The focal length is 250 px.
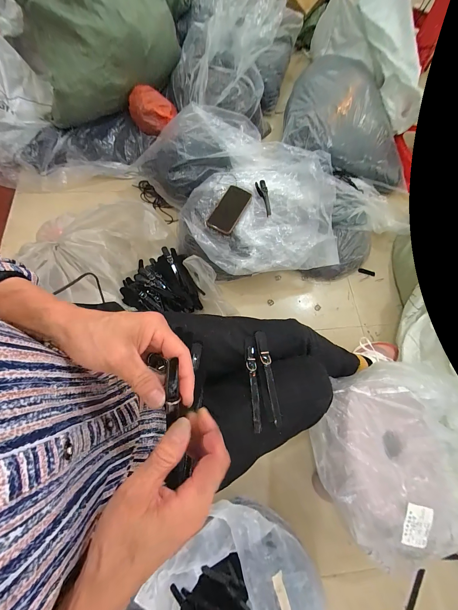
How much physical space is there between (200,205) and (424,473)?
0.84 m

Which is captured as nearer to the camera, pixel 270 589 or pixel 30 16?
pixel 270 589

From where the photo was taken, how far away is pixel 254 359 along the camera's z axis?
0.39 metres

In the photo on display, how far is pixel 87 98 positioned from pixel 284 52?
0.96 meters

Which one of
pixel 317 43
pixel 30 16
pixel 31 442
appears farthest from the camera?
pixel 317 43

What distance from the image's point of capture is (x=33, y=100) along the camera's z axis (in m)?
0.88

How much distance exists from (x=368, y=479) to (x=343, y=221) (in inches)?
28.04

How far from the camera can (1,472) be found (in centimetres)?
13.4

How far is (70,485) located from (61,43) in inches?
44.79

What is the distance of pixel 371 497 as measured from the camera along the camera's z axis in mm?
479

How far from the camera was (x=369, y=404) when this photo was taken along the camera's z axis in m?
0.54

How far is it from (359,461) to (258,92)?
1.33 m

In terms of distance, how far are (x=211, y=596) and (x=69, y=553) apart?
0.53 meters

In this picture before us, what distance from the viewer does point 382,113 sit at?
1039mm

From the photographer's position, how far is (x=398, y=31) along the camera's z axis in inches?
42.59

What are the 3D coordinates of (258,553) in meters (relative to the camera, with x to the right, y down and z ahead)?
(0.054, 0.462, 0.456)

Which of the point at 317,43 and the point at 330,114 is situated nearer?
the point at 330,114

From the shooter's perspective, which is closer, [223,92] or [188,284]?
[188,284]

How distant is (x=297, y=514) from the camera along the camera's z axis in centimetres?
66.6

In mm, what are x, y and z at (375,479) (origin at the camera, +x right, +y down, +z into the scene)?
(292, 347, 488)

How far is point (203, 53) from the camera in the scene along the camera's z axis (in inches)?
38.15

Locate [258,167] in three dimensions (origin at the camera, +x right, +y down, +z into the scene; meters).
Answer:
(0.103, -0.475, 0.846)

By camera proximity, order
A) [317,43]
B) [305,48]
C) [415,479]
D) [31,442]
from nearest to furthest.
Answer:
1. [31,442]
2. [415,479]
3. [317,43]
4. [305,48]
